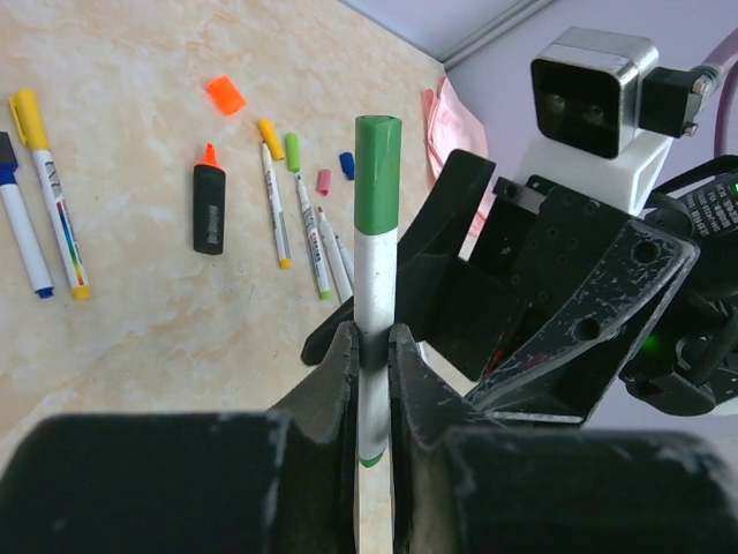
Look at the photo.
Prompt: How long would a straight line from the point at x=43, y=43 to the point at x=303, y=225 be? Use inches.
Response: 9.7 in.

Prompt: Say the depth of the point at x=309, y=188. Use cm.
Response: 48.6 cm.

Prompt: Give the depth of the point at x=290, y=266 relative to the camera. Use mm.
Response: 426 mm.

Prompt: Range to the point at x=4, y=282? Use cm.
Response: 25.8 cm.

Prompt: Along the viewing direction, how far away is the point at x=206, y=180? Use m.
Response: 0.369 m.

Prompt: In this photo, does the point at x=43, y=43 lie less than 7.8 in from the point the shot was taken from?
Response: Nope.

